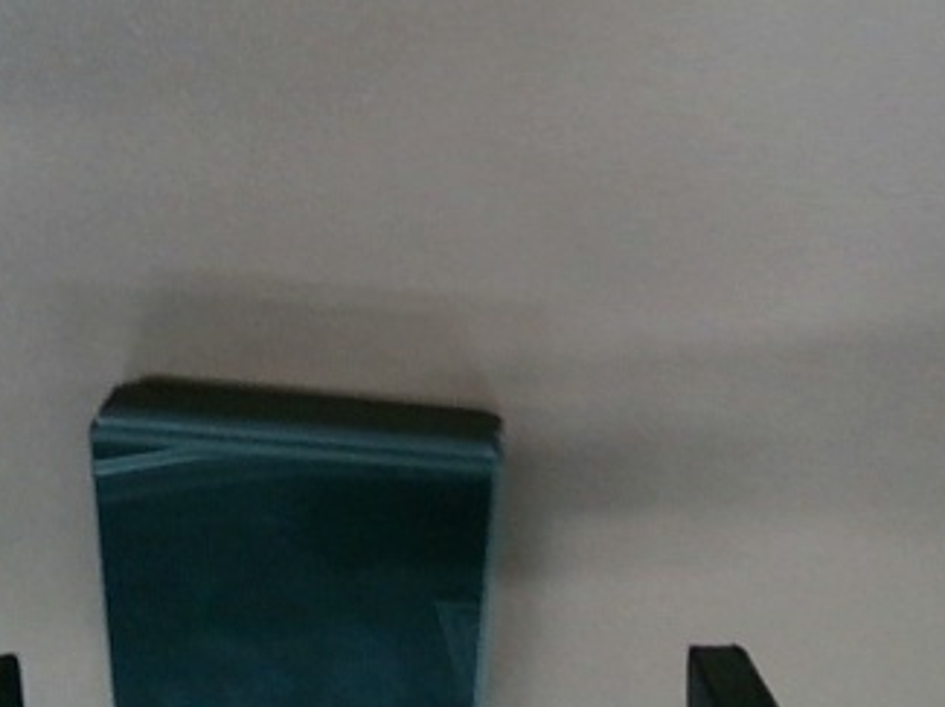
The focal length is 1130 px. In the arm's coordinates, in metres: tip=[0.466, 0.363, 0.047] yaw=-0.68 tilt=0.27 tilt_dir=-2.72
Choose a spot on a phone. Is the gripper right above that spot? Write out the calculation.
Phone: pixel (300, 594)
Where the gripper would land: (389, 541)
Gap right in the image ~ -0.017 m
Gap up in the image ~ -0.012 m
Image right, in the arm's axes = (cos(yaw), sin(yaw)) = (cos(-0.68), sin(-0.68)) = (0.778, -0.629)
Image up, in the arm's axes = (-sin(yaw), cos(yaw)) = (0.629, 0.778)
Move = gap right * image right + gap up * image up = -0.017 * (0.778, -0.629) + (-0.012) * (0.629, 0.778) = (-0.021, 0.001) m
New position = tip + move = (0.466, 0.363) + (-0.021, 0.001) = (0.445, 0.364) m
Distance to move = sqrt((-0.021)**2 + 0.001**2) = 0.021 m
Lined up (within 0.02 m)? 0.021 >= 0.02, so no
